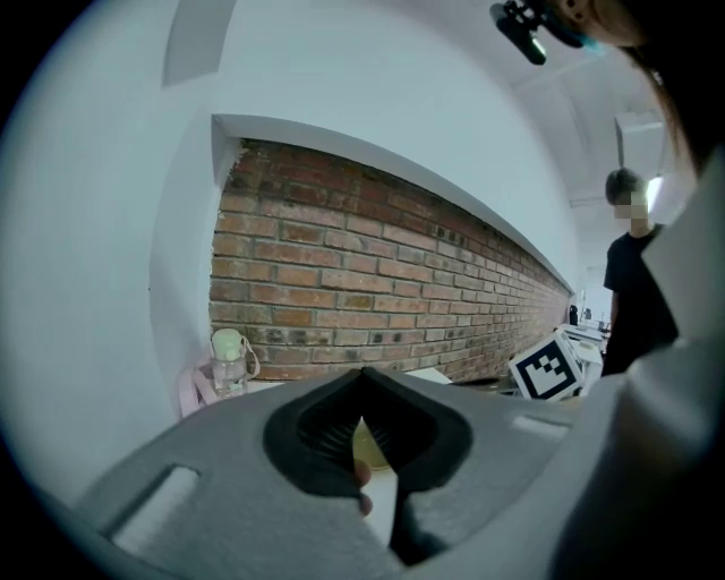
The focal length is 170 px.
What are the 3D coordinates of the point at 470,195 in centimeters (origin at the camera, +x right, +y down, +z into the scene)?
(35.7, -30.8, 47.0)

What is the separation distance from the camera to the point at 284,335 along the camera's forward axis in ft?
1.489

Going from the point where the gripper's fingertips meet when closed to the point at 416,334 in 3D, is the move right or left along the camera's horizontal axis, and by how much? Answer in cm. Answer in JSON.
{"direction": "right", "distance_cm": 19.9}

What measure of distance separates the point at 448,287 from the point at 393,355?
1.160 ft

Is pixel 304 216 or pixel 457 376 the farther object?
pixel 457 376

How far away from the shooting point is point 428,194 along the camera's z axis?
0.581 metres

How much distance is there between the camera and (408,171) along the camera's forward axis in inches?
16.82

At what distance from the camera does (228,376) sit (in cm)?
30.3

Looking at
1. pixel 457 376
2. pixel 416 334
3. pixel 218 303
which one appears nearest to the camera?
pixel 218 303

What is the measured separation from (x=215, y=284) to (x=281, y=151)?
41.4 centimetres

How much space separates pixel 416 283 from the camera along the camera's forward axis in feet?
1.972

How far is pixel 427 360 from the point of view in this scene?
0.672 m

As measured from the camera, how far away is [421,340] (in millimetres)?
644

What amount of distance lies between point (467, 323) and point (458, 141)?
0.761m

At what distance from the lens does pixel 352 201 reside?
1.580 ft

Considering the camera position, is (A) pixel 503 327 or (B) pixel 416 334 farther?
(A) pixel 503 327

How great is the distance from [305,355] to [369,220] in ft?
1.501

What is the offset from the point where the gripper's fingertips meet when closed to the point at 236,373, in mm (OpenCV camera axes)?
(-296, 141, 205)

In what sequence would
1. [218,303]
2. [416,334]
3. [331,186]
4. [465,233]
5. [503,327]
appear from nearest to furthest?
[218,303] → [331,186] → [416,334] → [465,233] → [503,327]

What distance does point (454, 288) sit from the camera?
2.238 ft

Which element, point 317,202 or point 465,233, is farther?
point 465,233

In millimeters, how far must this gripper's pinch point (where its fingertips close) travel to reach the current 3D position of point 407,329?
532

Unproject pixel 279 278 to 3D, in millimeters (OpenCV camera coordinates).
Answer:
(-224, -28, 434)

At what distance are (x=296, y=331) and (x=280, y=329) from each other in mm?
45

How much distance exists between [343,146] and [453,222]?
1.719 feet

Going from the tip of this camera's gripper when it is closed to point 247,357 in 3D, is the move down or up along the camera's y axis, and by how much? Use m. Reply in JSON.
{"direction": "down", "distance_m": 0.144}

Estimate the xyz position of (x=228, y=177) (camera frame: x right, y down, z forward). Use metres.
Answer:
(-0.364, -0.303, 0.345)
